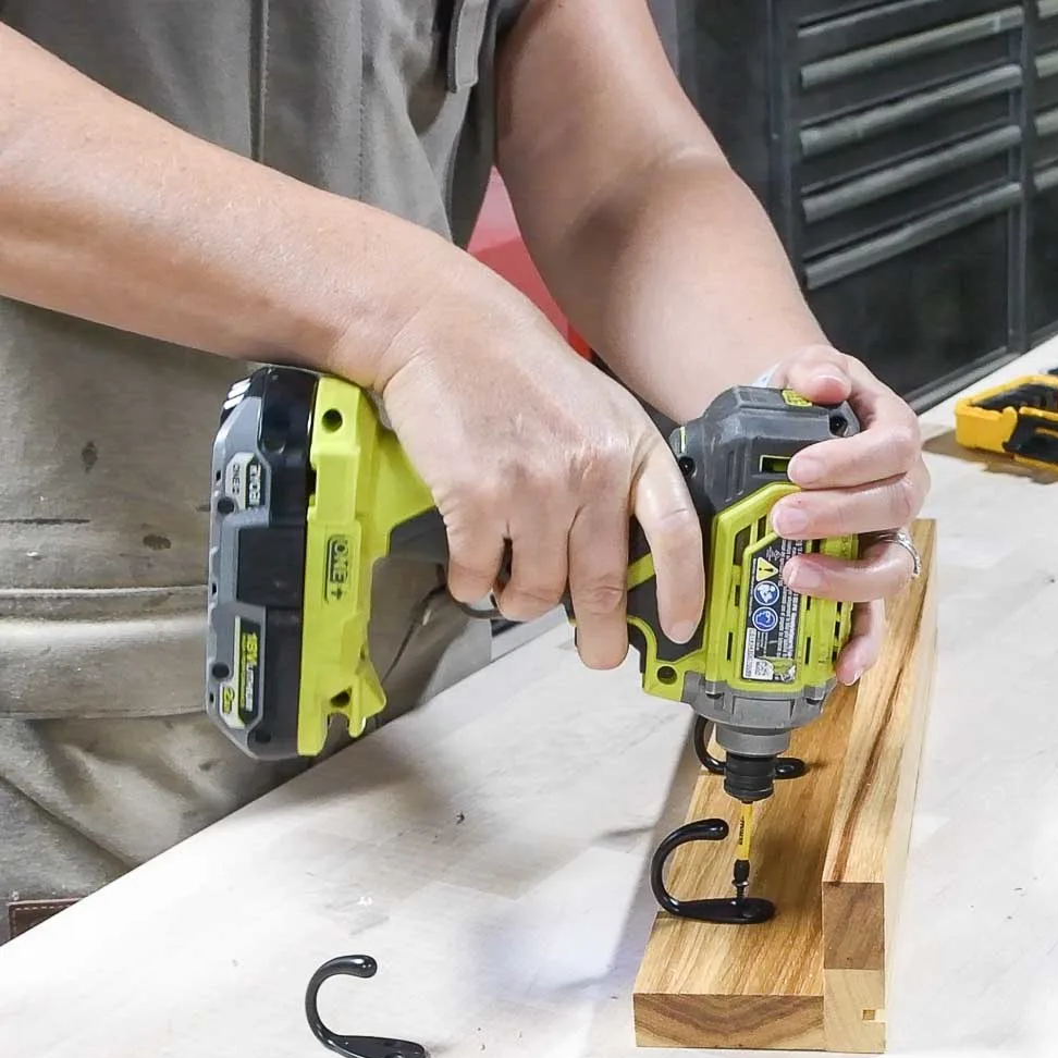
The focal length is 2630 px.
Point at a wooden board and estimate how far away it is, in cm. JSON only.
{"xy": [808, 871], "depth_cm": 122.2}
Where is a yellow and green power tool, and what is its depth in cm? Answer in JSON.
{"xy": [374, 503], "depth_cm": 111.7}
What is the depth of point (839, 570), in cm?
115.5
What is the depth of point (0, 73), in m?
1.089
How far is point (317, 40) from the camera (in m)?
1.266
